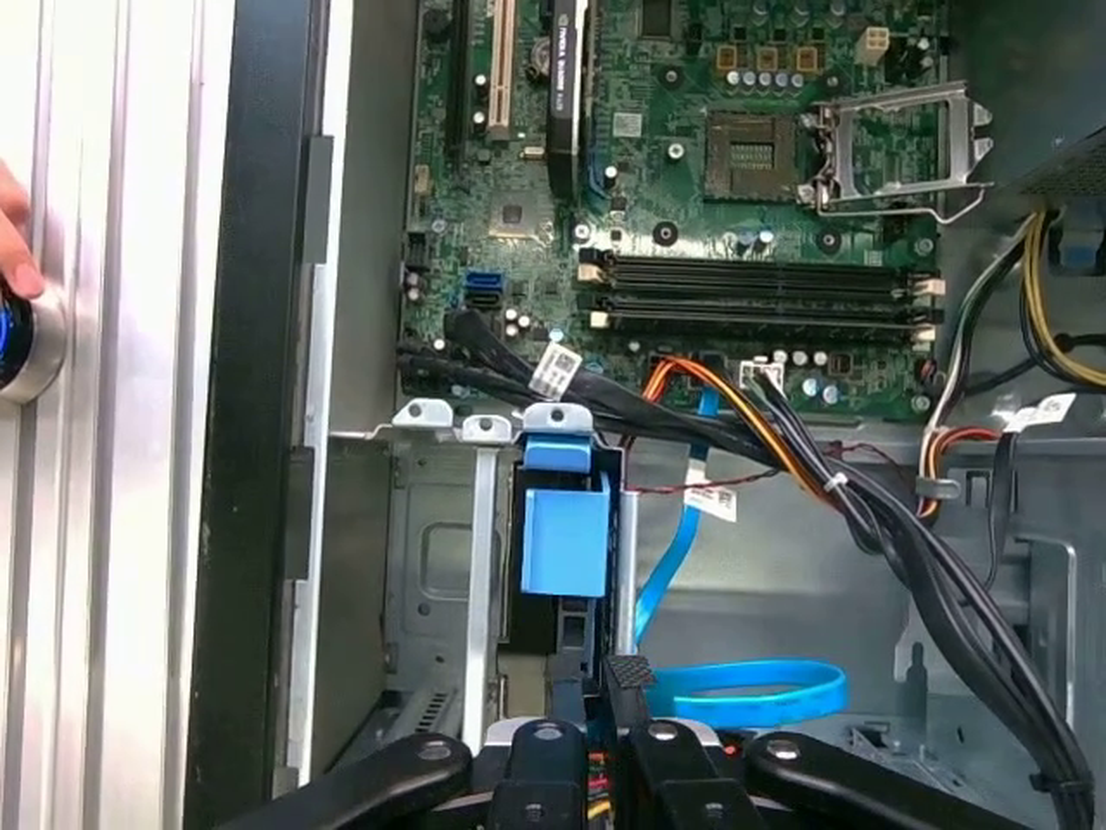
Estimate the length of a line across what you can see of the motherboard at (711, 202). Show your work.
Actual size ~ 23.2 cm
Edge pixels: (409, 190), (934, 211)
Apparent size = sqrt((934 - 409)**2 + (211 - 190)**2) = 525 px
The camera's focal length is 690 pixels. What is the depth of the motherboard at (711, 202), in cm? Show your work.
Distance = focal length * actual size / apparent size = 690 * 23.2 / 525 = 30.5 cm
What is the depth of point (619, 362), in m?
0.31
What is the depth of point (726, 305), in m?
0.30
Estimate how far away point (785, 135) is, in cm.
31.4
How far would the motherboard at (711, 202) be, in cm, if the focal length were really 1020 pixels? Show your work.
Distance = focal length * actual size / apparent size = 1020 * 23.2 / 525 = 45.1 cm
